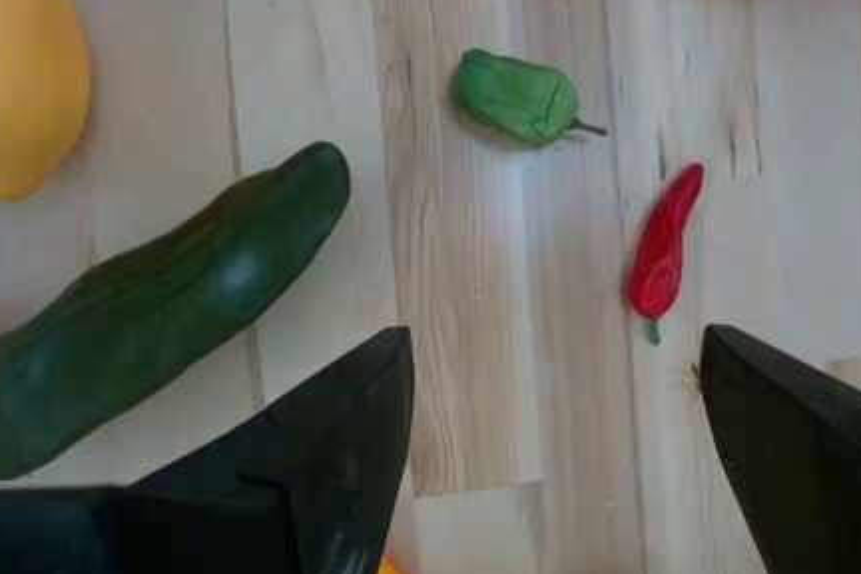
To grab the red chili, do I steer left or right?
The red chili? right.
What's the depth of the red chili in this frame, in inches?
Roughly 8 in.
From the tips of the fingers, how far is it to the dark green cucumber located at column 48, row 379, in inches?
5 in in a straight line.
